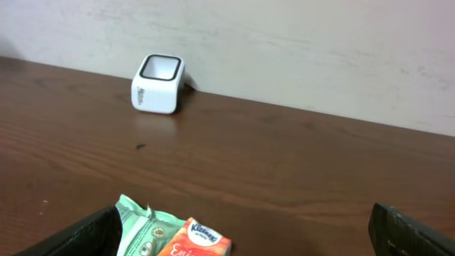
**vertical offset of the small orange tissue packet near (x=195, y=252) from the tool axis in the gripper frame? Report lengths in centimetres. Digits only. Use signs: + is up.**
-11.3

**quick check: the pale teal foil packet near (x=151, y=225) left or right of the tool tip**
left

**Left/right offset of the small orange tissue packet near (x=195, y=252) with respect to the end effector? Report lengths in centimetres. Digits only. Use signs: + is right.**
-4.1

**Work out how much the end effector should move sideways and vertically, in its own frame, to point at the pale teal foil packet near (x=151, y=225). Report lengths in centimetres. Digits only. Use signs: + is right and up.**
[-8.8, -10.7]

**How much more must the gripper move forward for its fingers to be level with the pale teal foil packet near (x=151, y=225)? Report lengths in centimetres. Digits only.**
10.9

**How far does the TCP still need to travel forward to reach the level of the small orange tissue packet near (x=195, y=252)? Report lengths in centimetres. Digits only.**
8.3

